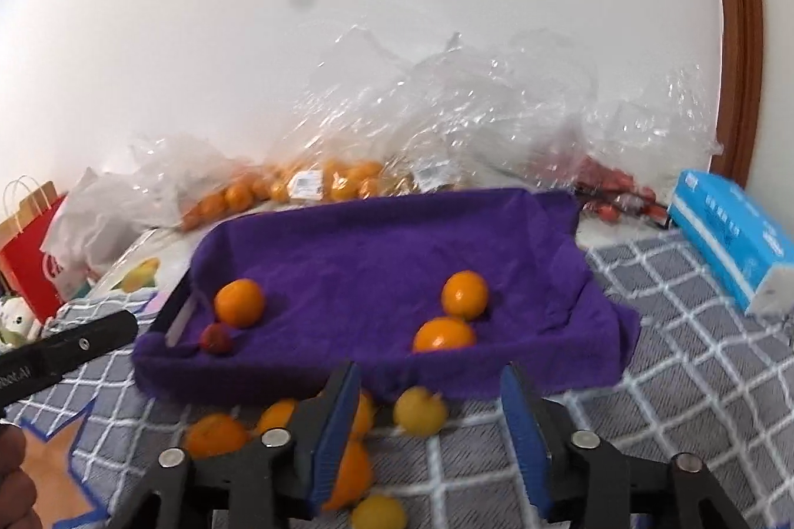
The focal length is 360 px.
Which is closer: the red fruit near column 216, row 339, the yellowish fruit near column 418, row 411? the yellowish fruit
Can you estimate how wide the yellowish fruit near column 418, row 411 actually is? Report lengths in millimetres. approx. 27mm
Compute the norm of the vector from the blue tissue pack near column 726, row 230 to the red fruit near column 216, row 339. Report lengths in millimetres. approx. 418mm
